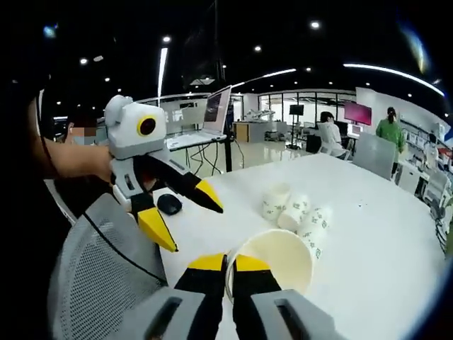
Check the length of the paper cup at (276,197).
Around 9.9 cm
What distance is the paper cup at (276,197) from the camera at?
Around 32.8 cm
